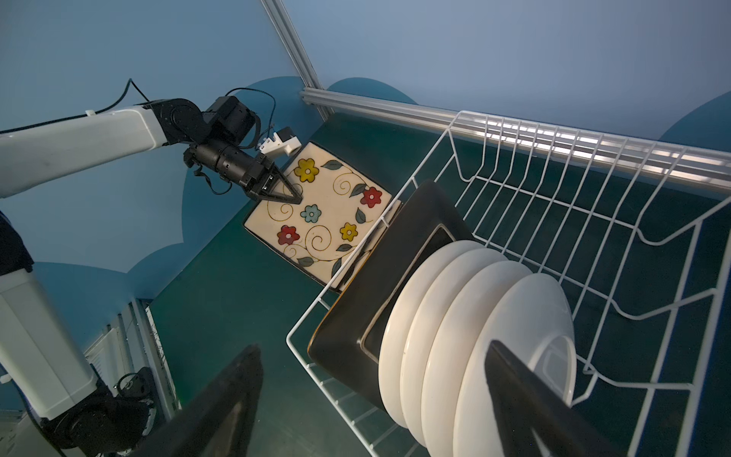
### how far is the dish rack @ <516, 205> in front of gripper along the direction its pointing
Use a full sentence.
Counting only the direction the gripper points, the dish rack @ <516, 205> is ahead of the jaw tips by 0.336 m.

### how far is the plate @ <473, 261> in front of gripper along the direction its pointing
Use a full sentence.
Counting only the direction the gripper points, the plate @ <473, 261> is ahead of the jaw tips by 0.141 m.

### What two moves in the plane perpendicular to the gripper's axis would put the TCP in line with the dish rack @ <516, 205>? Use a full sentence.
Move the gripper 0.253 m to the right and 0.096 m down.

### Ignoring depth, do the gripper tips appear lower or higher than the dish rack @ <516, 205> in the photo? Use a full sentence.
In the photo, the gripper tips appear lower than the dish rack @ <516, 205>.

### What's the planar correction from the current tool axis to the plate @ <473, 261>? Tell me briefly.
Move 0.102 m to the right and 0.061 m down.

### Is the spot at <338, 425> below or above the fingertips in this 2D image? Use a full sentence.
The spot at <338, 425> appears below the fingertips in the 2D image.

